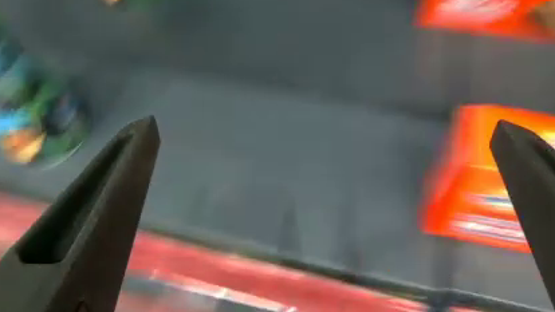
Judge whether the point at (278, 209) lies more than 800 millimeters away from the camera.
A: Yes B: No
B

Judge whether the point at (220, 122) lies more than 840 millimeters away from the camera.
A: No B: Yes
A

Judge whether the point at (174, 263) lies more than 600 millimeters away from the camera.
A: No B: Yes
A

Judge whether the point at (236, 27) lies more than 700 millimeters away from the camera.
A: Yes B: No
B

